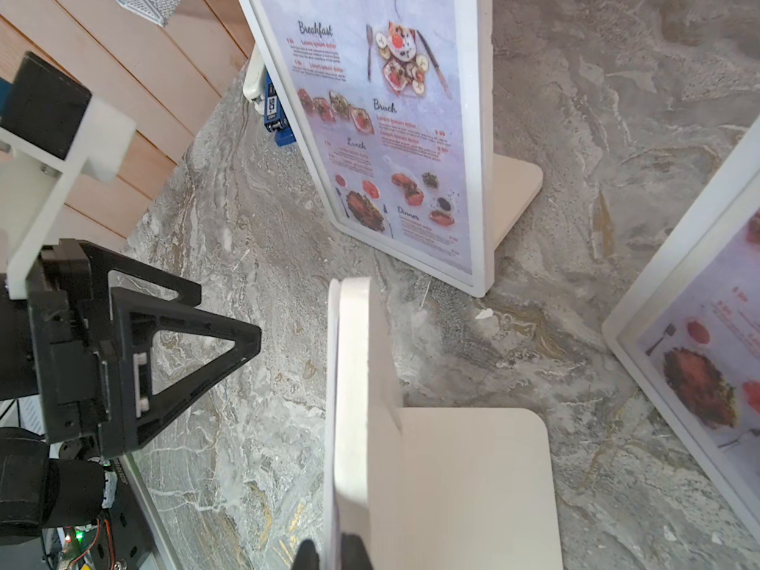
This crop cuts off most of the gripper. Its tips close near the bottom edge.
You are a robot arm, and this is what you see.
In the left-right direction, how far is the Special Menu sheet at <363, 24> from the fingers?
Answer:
1.3 centimeters to the right
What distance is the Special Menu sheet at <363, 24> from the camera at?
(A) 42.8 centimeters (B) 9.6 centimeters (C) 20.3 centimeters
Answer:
C
